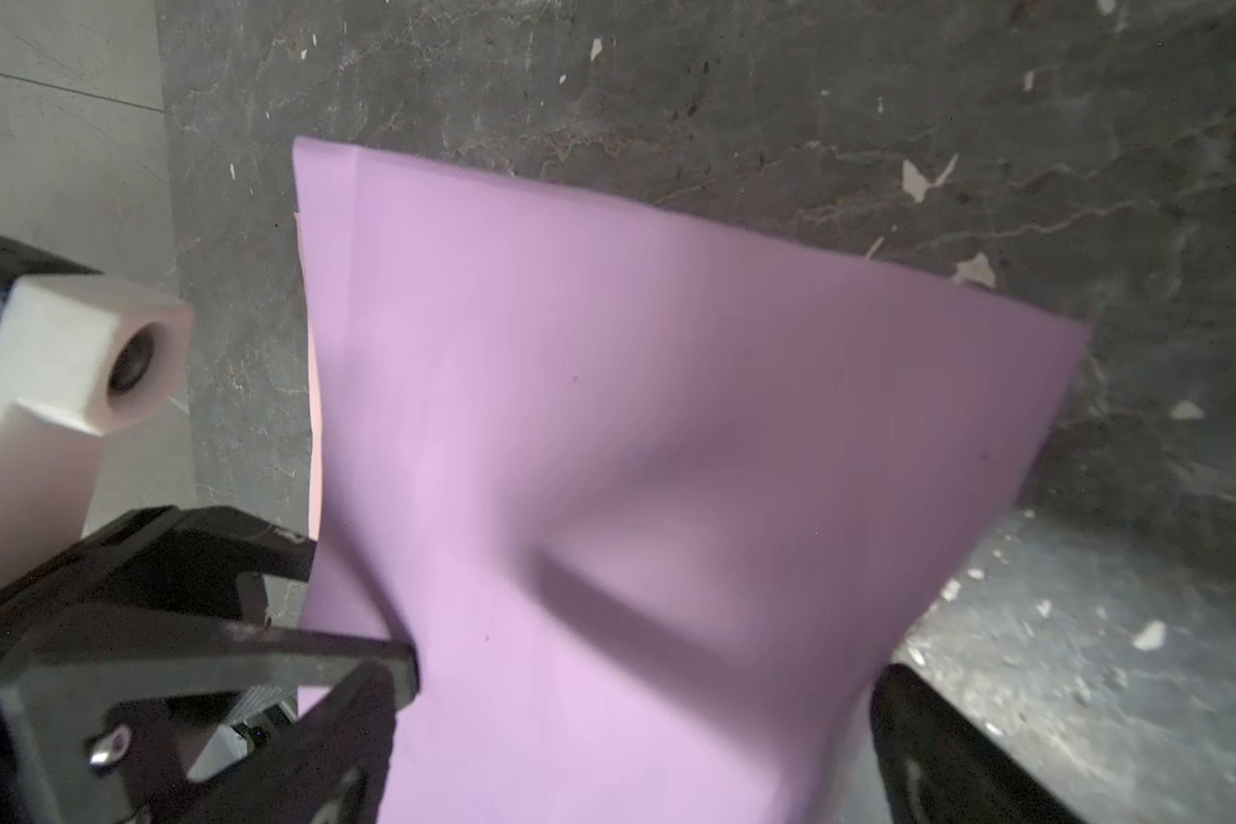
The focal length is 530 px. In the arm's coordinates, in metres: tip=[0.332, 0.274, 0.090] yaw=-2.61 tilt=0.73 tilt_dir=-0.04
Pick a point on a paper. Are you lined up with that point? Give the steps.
Paper: at (614, 519)
Spot straight below the gripper: (635, 683)
Offset right in the image ~ -0.004 m
Offset up in the image ~ 0.028 m
Image right, in the arm's axes = (cos(yaw), sin(yaw)) = (cos(-2.61), sin(-2.61)) = (-0.862, -0.507)
Image up, in the arm's axes = (-sin(yaw), cos(yaw)) = (0.507, -0.862)
Move = offset right * image right + offset up * image up = -0.004 * (-0.862, -0.507) + 0.028 * (0.507, -0.862) = (0.018, -0.022) m
New position = tip + move = (0.332, 0.274) + (0.018, -0.022) = (0.350, 0.252) m
Distance to move = sqrt(0.018**2 + (-0.022)**2) = 0.028 m
Lined up (within 0.02 m)? 0.028 >= 0.02, so no
